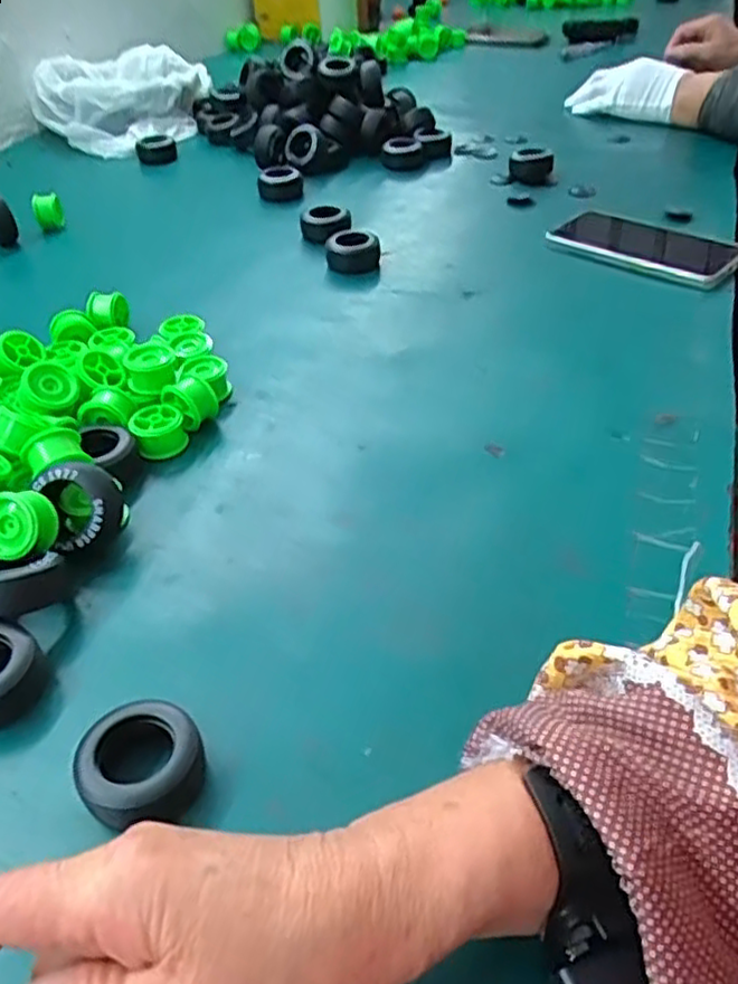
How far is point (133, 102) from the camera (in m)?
1.054
